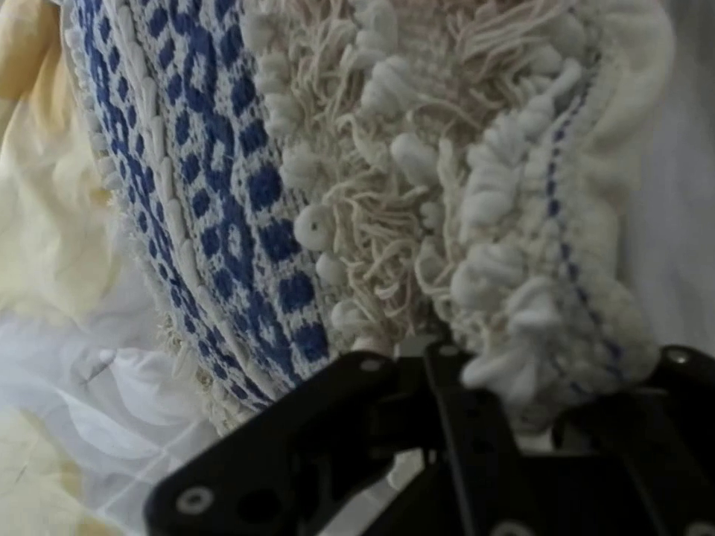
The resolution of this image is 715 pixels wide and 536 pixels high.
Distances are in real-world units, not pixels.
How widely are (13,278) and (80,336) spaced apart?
14.4cm

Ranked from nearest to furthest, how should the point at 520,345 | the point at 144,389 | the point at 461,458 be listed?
the point at 461,458
the point at 520,345
the point at 144,389

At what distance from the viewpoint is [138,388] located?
583mm

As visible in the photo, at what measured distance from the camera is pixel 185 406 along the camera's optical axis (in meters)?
0.552

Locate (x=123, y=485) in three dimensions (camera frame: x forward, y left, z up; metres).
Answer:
(0.607, 0.257, -0.239)

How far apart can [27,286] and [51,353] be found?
0.090 metres

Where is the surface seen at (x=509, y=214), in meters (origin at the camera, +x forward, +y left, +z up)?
(0.114, -0.032, 0.011)

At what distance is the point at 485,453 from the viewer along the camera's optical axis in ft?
0.282

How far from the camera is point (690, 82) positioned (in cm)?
30.2

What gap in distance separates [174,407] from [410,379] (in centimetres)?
49.2

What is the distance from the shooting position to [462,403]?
9.9 cm

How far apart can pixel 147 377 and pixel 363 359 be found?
0.517 metres

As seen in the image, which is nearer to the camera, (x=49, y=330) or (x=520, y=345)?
(x=520, y=345)

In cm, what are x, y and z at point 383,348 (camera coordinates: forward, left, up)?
(15.6, -0.7, -2.3)

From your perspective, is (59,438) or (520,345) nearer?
(520,345)

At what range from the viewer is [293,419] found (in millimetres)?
101

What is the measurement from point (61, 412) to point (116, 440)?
3.77 inches

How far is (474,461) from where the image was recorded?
84mm

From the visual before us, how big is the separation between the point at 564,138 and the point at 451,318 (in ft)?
0.154

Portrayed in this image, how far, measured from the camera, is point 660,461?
8.3 cm

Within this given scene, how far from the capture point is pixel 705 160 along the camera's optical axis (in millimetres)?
298

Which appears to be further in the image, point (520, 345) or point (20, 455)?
point (20, 455)

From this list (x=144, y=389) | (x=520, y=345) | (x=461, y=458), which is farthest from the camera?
(x=144, y=389)
